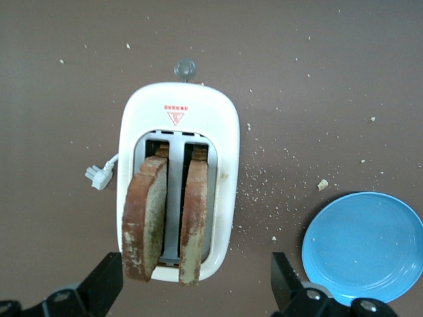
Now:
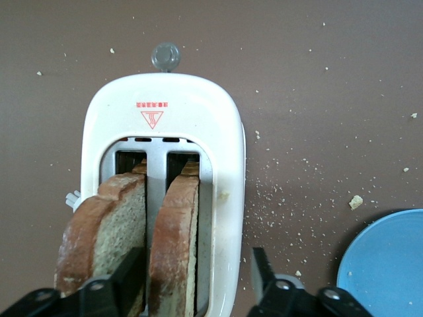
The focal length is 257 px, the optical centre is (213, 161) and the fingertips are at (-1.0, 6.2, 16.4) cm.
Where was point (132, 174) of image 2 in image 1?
[158, 157]
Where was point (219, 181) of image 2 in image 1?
[222, 165]
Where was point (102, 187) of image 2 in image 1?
[143, 167]
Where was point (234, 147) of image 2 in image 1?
[234, 141]
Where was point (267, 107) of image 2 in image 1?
[258, 105]
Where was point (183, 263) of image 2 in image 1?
[203, 216]
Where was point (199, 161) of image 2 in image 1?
[208, 150]
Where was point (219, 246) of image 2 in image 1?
[220, 211]
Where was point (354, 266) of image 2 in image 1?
[317, 234]
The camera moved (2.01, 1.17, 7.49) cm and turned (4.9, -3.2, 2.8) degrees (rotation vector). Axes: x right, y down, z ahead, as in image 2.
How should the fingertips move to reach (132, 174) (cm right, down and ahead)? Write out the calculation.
Same point in image 1: (158, 157)
Lens distortion: small
With the camera's turn undone = (158, 157) rotated by (-4.9, 3.2, -2.8) degrees = (173, 181)
Disparity in x = 173 − 132 = 41 px
Pixels from centre = 173 − 213 = -40 px
Depth = (focal length × move right − pixels from centre × move ahead) / disparity = (257 × 2.01 − (-40) × 7.49) / 41 = (516.57 − (-299.6)) / 41 = 816.17 / 41 = 19.9 cm
Right of the camera = (x − centre x) × depth / focal length = (132 − 213) × 19.9 / 257 = -6.3 cm
Down from the camera = (y − centre y) × depth / focal length = (174 − 161) × 19.9 / 257 = 1.0 cm
From the fingertips = (right, down, depth) − fingertips = (-6.3, 1.0, 19.9) − (-1.0, 6.2, 16.4) = (-5.3, -5.2, 3.5) cm
Between the fingers? no
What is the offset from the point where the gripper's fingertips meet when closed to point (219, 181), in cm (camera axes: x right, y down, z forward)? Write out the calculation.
Same point in image 1: (222, 165)
Lens distortion: small
With the camera's turn undone = (222, 165) rotated by (-4.9, 3.2, -2.8) degrees = (237, 186)
Disparity in x = 237 − 219 = 18 px
Pixels from centre = 237 − 213 = 24 px
Depth = (focal length × move right − pixels from centre × move ahead) / disparity = (257 × 2.01 − 24 × 7.49) / 18 = (516.57 − 179.76) / 18 = 336.81 / 18 = 18.7 cm
Right of the camera = (x − centre x) × depth / focal length = (219 − 213) × 18.7 / 257 = 0.4 cm
Down from the camera = (y − centre y) × depth / focal length = (181 − 161) × 18.7 / 257 = 1.5 cm
From the fingertips = (right, down, depth) − fingertips = (0.4, 1.5, 18.7) − (-1.0, 6.2, 16.4) = (1.4, -4.7, 2.3) cm
Between the fingers? no
